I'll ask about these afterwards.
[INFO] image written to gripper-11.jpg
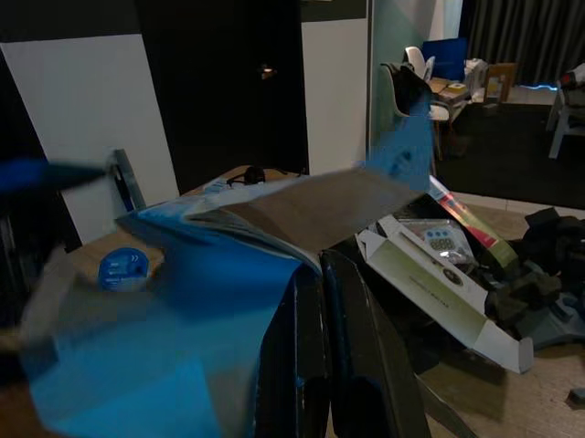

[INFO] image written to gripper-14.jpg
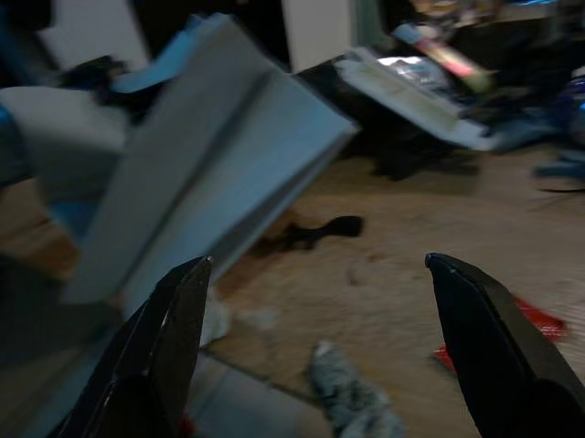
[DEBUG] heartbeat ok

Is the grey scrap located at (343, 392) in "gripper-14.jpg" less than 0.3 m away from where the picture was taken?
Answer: yes
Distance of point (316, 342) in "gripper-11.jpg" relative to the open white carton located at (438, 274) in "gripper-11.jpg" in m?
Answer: ~0.329 m
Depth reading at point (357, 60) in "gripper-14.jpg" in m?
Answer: ~0.386 m
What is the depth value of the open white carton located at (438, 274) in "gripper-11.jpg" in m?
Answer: ~0.365 m
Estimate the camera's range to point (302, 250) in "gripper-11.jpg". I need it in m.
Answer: ~0.100 m
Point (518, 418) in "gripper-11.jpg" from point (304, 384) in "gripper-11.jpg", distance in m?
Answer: ~0.325 m
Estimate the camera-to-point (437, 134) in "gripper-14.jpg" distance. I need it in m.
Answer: ~0.336 m
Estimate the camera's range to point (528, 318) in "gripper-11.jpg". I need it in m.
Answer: ~0.367 m
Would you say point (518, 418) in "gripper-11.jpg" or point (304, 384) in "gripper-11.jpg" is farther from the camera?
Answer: point (518, 418) in "gripper-11.jpg"
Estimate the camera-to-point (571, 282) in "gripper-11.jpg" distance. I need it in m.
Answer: ~0.379 m
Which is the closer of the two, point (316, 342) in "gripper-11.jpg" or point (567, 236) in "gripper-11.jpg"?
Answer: point (316, 342) in "gripper-11.jpg"
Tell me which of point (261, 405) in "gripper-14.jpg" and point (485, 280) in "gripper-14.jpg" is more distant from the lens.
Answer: point (261, 405) in "gripper-14.jpg"
